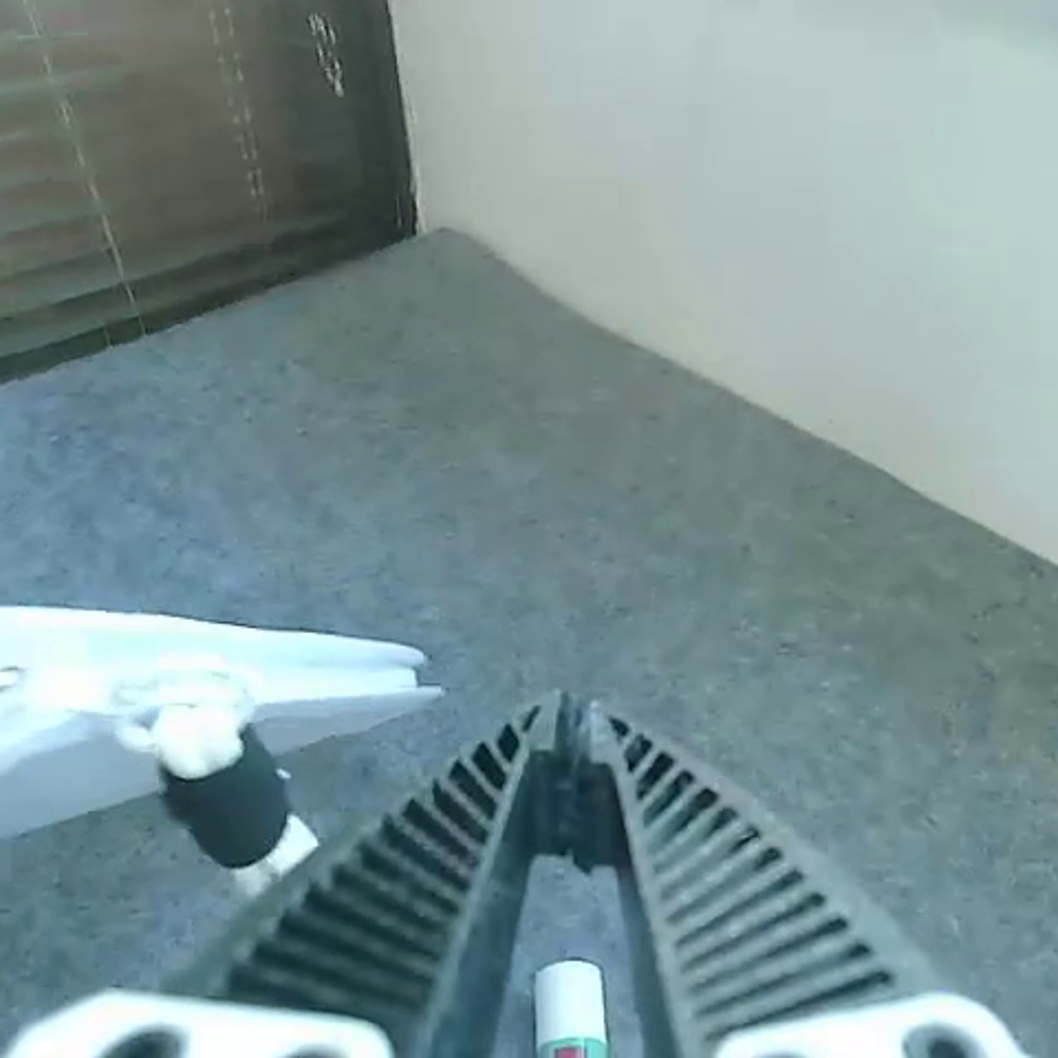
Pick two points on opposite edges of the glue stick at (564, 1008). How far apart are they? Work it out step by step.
Physical span ≈ 2.0 cm
Edges: (534, 1008), (605, 1008)
Apparent span = 605 − 534 = 71 px
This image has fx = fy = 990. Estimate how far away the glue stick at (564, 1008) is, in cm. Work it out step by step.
Depth = focal length × physical span / apparent span = 990 × 2.0 / 71 = 27.9 cm
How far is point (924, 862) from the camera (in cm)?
33.8
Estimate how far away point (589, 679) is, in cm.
39.2
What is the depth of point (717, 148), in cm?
45.9
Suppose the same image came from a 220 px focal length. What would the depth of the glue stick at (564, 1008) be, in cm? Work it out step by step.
Depth = focal length × physical span / apparent span = 220 × 2.0 / 71 = 6.2 cm
